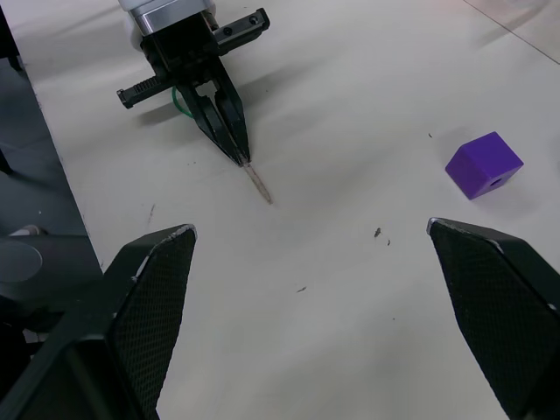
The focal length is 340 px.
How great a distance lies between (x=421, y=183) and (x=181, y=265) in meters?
0.200

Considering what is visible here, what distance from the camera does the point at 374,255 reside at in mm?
214

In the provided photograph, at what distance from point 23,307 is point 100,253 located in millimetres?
215

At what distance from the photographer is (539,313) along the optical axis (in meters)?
0.060

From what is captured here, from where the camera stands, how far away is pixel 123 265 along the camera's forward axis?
68 mm

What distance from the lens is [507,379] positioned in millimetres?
70

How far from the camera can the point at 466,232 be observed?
84mm

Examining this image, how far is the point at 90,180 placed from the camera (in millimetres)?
259

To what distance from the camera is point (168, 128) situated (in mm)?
279

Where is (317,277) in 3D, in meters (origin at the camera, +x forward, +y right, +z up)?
(0.211, 0.023, -0.043)

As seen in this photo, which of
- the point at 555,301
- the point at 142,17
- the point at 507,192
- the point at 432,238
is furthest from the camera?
the point at 507,192

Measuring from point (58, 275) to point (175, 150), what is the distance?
234 millimetres

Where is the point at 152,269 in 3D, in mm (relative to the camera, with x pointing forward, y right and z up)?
(70, -26, -13)

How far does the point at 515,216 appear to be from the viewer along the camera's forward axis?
8.96 inches

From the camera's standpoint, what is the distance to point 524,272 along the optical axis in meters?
0.065

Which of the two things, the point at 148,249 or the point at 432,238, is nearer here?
the point at 148,249

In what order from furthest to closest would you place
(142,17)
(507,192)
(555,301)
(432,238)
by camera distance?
(507,192), (142,17), (432,238), (555,301)

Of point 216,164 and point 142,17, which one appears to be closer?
point 142,17

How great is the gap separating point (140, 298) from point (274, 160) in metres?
0.200

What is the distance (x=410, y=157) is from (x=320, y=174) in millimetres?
70

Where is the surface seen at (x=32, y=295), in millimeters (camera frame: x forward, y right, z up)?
(363, -265, -95)

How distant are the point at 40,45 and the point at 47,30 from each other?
0.086 ft

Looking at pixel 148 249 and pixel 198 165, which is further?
pixel 198 165
